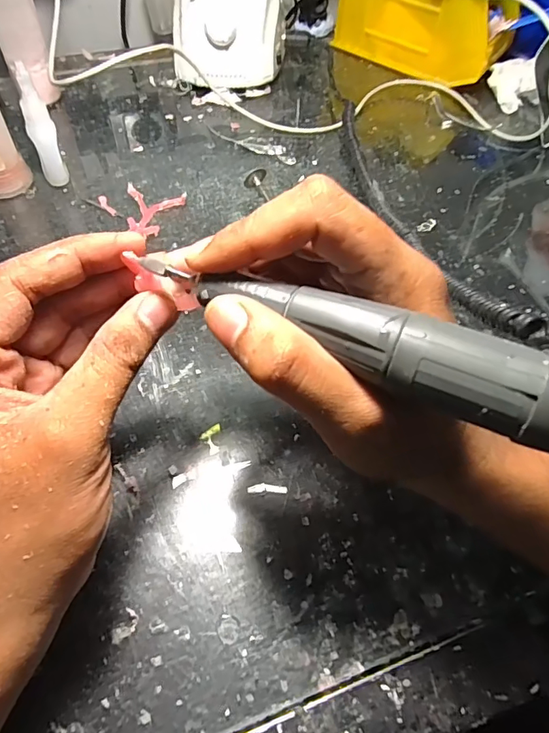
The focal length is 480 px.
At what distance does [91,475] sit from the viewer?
166 mm

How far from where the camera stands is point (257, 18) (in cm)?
43.2

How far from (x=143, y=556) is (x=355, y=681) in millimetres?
112

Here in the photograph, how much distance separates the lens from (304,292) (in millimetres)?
156

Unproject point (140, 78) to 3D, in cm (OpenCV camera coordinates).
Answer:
(-13.5, -28.9, 47.1)

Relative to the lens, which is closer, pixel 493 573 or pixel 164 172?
pixel 493 573

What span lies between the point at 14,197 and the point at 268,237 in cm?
31.2

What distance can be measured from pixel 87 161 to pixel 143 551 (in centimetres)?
32.0

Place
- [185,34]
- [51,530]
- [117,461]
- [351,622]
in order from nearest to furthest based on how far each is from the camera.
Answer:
[51,530] → [351,622] → [117,461] → [185,34]

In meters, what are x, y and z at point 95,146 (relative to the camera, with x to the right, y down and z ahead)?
(-0.156, -0.193, 0.412)

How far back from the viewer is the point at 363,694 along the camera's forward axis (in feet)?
0.72

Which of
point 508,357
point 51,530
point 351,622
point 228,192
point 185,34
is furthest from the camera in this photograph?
point 185,34

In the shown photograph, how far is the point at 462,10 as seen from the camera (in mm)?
432

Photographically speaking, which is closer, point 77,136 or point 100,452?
point 100,452

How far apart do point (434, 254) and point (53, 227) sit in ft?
0.95

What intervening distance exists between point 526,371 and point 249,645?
0.569 feet

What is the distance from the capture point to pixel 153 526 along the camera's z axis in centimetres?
24.9

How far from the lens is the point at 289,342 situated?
144mm

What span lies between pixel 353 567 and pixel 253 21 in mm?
461

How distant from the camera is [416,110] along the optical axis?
47.9 cm

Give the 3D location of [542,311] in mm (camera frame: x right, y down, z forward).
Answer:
(188, -39, 341)

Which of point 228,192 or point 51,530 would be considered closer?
point 51,530

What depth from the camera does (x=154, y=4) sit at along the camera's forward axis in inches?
18.36
